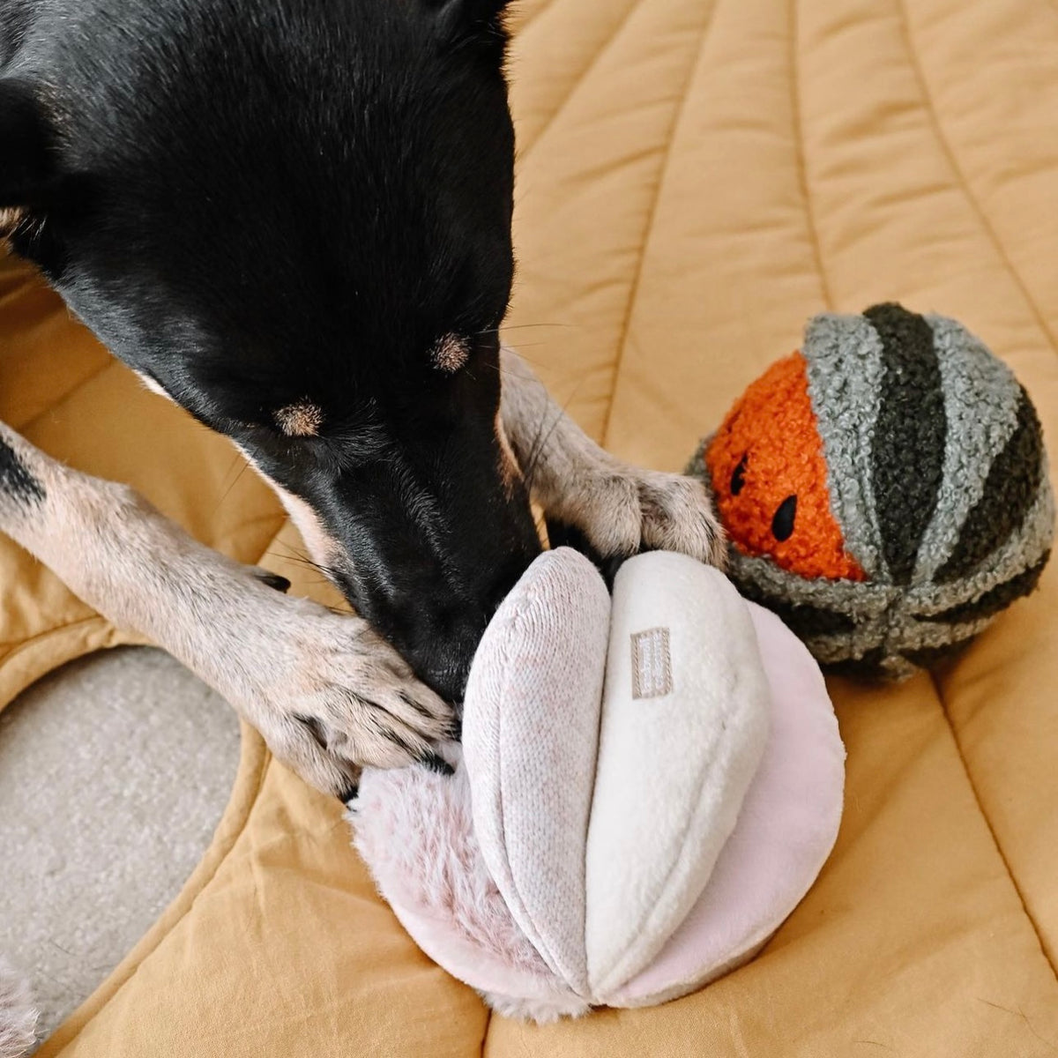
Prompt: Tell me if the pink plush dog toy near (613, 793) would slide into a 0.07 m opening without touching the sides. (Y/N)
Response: N

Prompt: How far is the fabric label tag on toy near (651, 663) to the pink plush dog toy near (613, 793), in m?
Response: 0.049 m

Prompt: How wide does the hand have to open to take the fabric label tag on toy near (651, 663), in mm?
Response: 13 mm

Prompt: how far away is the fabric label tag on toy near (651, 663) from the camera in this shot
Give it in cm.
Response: 54.1 cm

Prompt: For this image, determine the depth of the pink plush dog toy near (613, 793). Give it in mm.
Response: 518 mm

